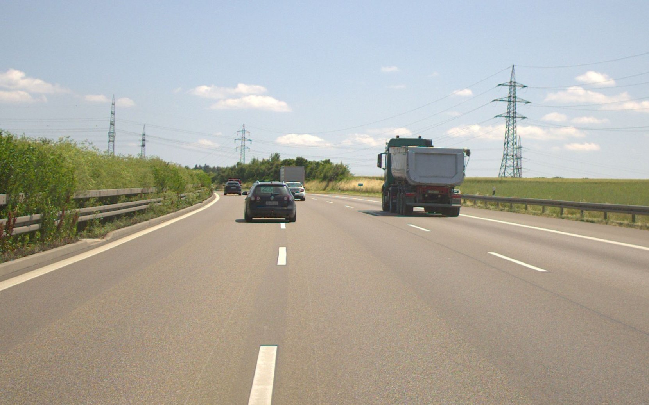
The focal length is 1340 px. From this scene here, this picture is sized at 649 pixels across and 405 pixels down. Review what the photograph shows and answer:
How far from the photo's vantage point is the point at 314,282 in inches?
801

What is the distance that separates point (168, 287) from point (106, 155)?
21.9 m

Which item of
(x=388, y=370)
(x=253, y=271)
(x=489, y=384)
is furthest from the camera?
(x=253, y=271)

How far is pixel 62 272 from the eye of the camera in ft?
72.6

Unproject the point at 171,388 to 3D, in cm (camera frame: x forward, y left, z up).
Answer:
(1007, 114, -139)

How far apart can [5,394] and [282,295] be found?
8.37m

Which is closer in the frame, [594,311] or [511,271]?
[594,311]

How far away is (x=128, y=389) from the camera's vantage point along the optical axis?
998 cm

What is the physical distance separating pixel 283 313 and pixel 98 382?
18.5 feet

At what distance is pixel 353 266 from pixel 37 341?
11830 millimetres

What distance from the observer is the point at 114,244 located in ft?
103

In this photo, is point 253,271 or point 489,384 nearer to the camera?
point 489,384

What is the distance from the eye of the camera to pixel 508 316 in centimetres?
1551

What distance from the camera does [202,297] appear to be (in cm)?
1762

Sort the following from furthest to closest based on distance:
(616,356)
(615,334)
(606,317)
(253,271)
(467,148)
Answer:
(467,148) > (253,271) > (606,317) > (615,334) > (616,356)

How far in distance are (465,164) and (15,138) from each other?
34102 millimetres

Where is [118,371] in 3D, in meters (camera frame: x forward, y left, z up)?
(10.92, 1.68, -1.36)

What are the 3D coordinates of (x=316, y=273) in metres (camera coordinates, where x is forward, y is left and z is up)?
(22.06, 0.14, -1.16)

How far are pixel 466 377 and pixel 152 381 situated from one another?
2464mm

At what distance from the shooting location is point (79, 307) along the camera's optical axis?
53.4 feet

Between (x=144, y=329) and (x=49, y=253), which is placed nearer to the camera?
(x=144, y=329)

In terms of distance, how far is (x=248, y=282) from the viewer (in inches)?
797

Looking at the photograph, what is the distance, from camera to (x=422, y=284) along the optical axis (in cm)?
1988
